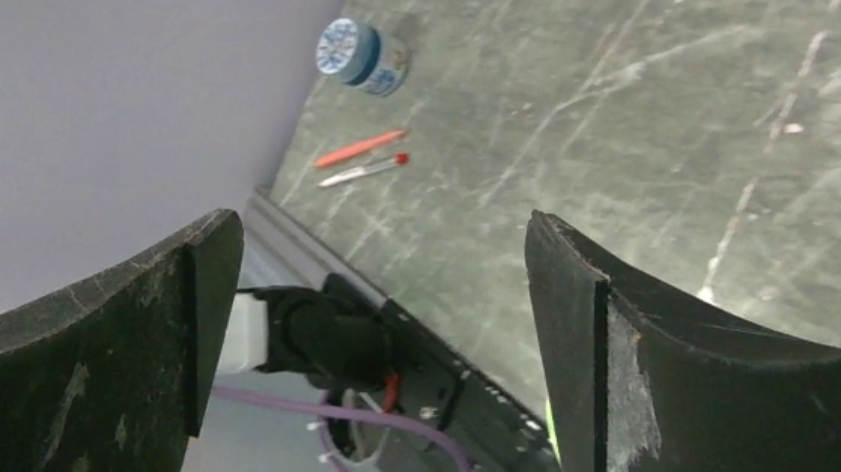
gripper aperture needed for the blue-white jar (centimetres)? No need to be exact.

approx. 6 cm

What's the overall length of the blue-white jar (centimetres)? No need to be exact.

approx. 9 cm

